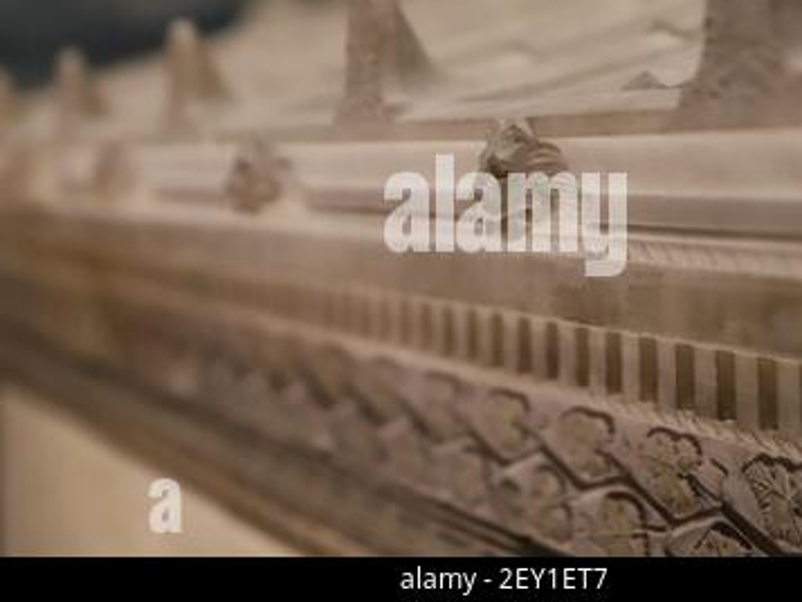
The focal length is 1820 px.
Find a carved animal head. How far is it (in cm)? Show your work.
Pixel: (520, 151)
Endpoints: (486, 147), (564, 162)
Apparent size = sqrt((564 - 486)^2 + (162 - 147)^2) = 79 px
Physical size ≈ 6.0 cm
Distance from the camera = focal length * physical size / apparent size = 1820 * 6.0 / 79 = 138.2 cm
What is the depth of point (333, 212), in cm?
163.7
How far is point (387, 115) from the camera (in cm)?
155.1
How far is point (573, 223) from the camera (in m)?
1.353
